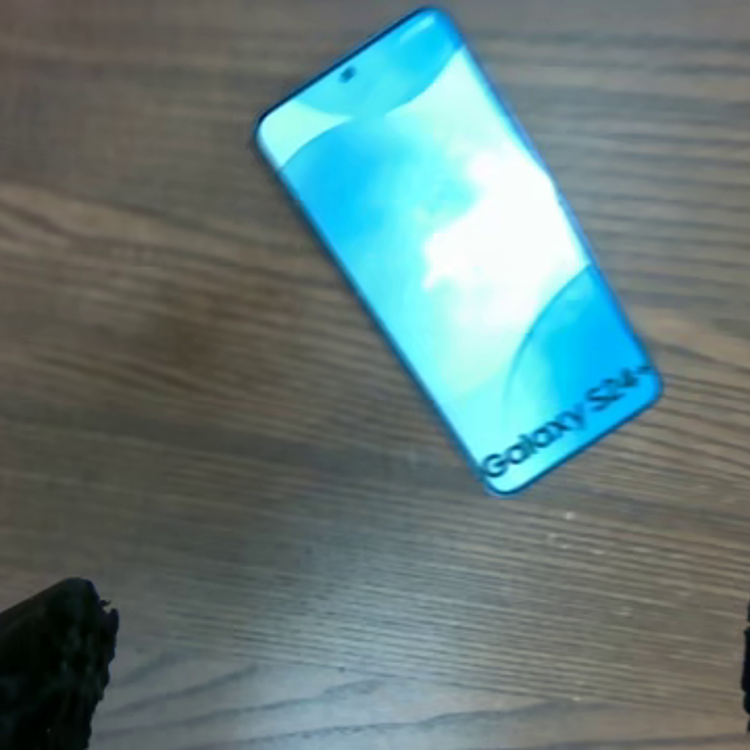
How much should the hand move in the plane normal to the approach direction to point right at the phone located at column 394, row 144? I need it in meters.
0.013 m left; 0.043 m up.
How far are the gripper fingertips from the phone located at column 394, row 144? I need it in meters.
Around 0.169 m.
